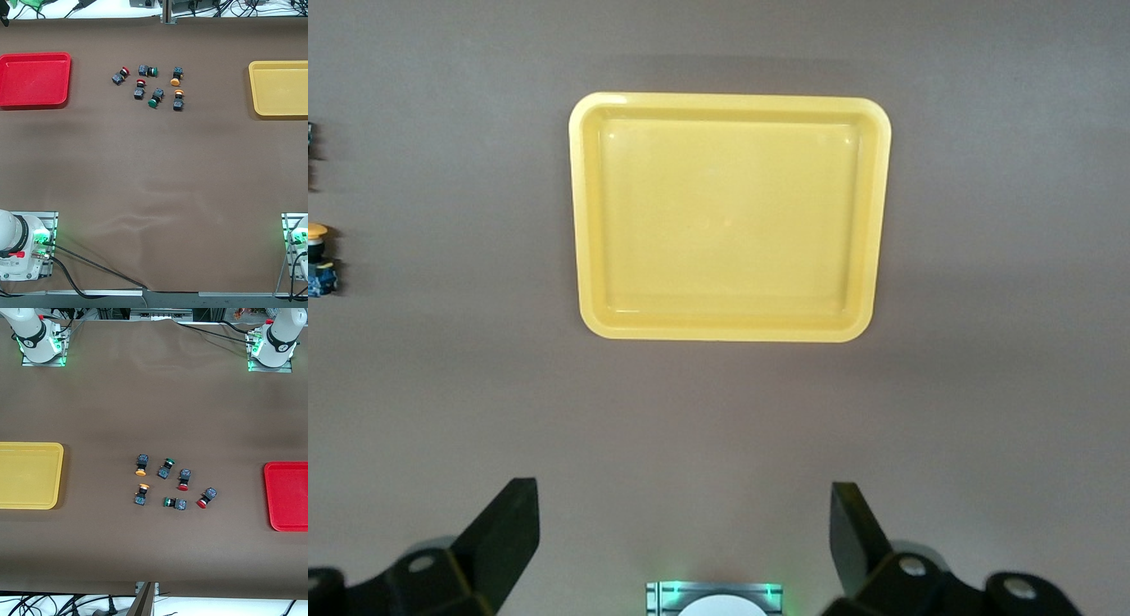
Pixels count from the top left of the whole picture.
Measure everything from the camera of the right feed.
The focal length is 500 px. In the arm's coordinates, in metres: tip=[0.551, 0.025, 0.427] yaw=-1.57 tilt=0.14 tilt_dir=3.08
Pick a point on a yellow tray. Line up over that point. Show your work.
Yellow tray: pixel (732, 103)
Going straight down, the gripper lands at: (711, 266)
Error right in the picture: about 0.024 m
Error up in the picture: about 0.175 m
Picture right, in the arm's axes = (cos(yaw), sin(yaw)) = (cos(-1.57), sin(-1.57)) = (0.001, -1.000)
Picture up, in the arm's axes = (-sin(yaw), cos(yaw)) = (1.000, 0.001)
Move = error right * picture right + error up * picture up = 0.024 * (0.001, -1.000) + 0.175 * (1.000, 0.001) = (0.175, -0.024) m
Goal = tip + move = (0.551, 0.025) + (0.175, -0.024) = (0.726, 0.001) m
Distance to move = sqrt(0.175^2 + (-0.024)^2) = 0.177 m
Lined up to begin with (within 0.02 m)? 0.177 >= 0.02, so no
